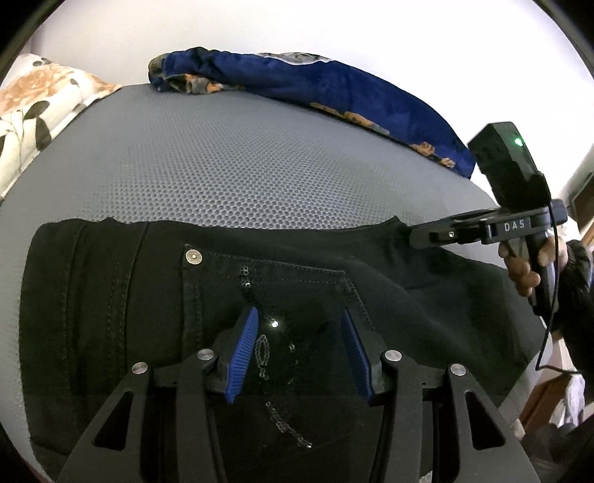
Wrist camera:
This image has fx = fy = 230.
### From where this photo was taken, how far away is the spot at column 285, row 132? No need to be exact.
29cm

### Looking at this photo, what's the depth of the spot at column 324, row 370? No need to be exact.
12cm

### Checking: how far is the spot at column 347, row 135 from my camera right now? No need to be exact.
36cm

